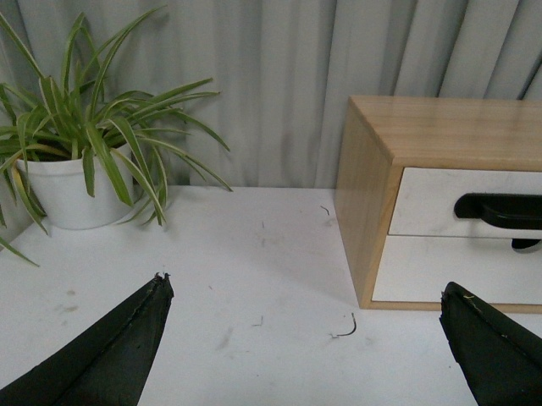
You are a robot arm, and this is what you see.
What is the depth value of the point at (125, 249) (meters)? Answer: 0.519 m.
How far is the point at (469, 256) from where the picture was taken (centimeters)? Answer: 37.8 cm.
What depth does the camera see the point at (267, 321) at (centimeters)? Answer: 41.2 cm.
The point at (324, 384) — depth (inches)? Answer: 13.5 in.
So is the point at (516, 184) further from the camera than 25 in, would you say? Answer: No.
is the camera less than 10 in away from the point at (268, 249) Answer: No.
